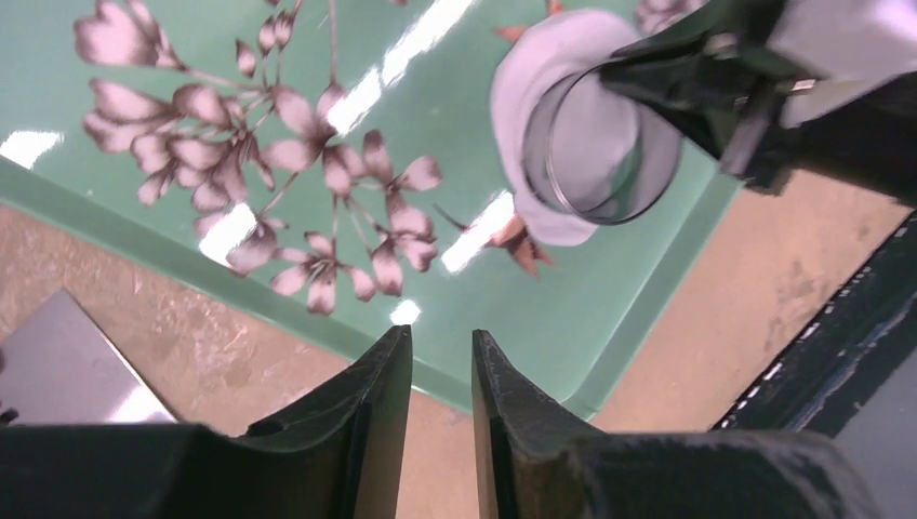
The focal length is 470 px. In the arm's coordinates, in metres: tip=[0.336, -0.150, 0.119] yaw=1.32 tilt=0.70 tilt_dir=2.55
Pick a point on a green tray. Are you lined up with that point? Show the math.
Green tray: at (568, 318)
Where the gripper would land if lowered vertically: (393, 273)
Error right in the picture ≈ 0.109 m
Error up in the picture ≈ -0.035 m
Picture right, in the arm's axes = (cos(yaw), sin(yaw)) = (cos(1.32), sin(1.32)) = (0.248, 0.969)
Picture up, in the arm's axes = (-sin(yaw), cos(yaw)) = (-0.969, 0.248)
Move = error right × picture right + error up × picture up = 0.109 × (0.248, 0.969) + (-0.035) × (-0.969, 0.248) = (0.061, 0.097) m
Target = tip + move = (0.336, -0.150) + (0.061, 0.097) = (0.397, -0.053) m
Length of the move = √(0.061² + 0.097²) = 0.115 m
Lined up (within 0.02 m)? 0.115 ≥ 0.02, so no
